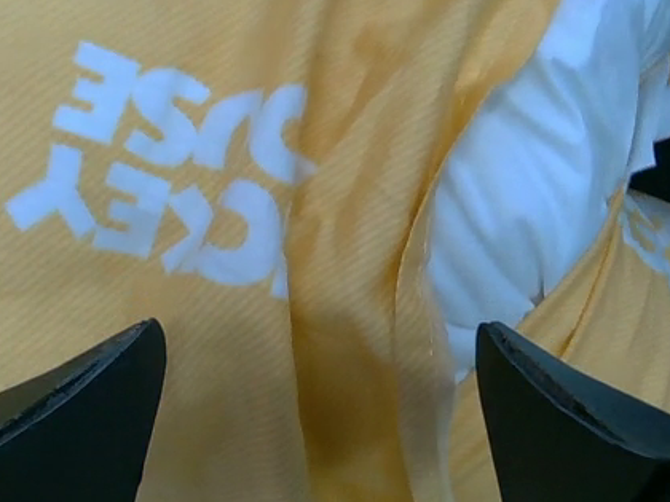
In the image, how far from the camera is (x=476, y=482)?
0.763ft

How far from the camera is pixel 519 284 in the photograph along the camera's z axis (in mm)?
214

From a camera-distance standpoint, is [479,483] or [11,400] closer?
[11,400]

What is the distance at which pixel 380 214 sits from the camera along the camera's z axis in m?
0.18

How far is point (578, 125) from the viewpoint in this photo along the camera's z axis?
20.6 centimetres

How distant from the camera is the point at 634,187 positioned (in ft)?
0.91

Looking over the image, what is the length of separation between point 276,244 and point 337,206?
2.2 centimetres

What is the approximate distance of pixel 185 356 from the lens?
6.71 inches

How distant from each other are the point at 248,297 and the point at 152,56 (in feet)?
0.25

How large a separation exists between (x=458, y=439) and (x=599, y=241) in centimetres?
9.3

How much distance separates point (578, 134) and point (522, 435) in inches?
5.06

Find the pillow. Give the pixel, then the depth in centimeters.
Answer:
(554,158), 20.7 centimeters

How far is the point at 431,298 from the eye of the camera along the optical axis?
0.19 metres

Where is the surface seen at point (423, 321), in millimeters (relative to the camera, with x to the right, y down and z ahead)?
(26, 21, 184)

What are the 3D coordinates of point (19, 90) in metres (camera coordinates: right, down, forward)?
(-0.088, -0.045, 0.175)

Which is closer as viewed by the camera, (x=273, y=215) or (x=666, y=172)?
(x=273, y=215)

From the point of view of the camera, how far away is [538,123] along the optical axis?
20.3 centimetres

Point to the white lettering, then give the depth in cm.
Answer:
(144, 212), 17.6 cm

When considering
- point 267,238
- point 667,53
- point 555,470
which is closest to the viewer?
point 555,470
